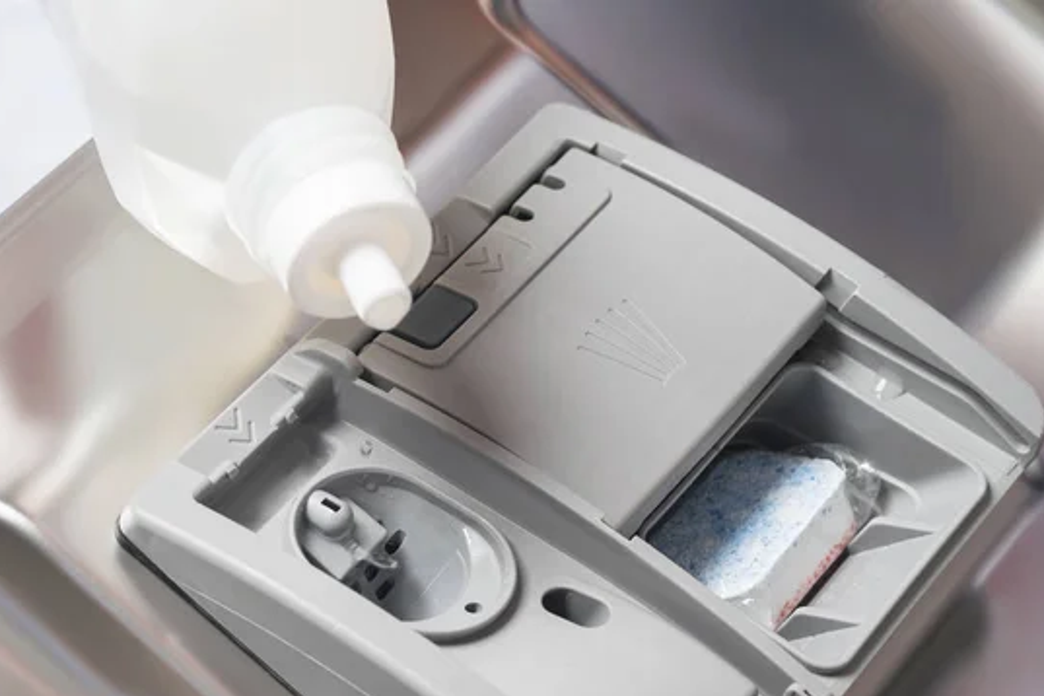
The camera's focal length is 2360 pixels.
I'd like to know which is nearer the camera: point (541,0) or the bottle nozzle at (374,286).
[A] point (541,0) [B] the bottle nozzle at (374,286)
Answer: B
Find the distance between the dispenser lid at (605,333) and the camera.
[A] 418 millimetres [B] 203 millimetres
Answer: A
What depth does the camera see the black button at (434,317) at?
[A] 421 millimetres [B] 200 millimetres [C] 137 millimetres [D] 290 millimetres
Answer: A
Quick one: depth of point (201,201)?
[A] 420 millimetres [B] 719 millimetres [C] 245 millimetres
Answer: A
Could you figure out which of point (712,140) and point (704,368) is farther away?
[A] point (704,368) [B] point (712,140)
Answer: B
dist the black button at (434,317) to the dispenser lid at (605,333)?
[A] 75 millimetres [B] 48 millimetres [C] 31 millimetres [D] 117 millimetres
Answer: C
Q: distance between the bottle nozzle at (374,286) and point (712,140)?
[A] 146 millimetres [B] 262 millimetres
Answer: A
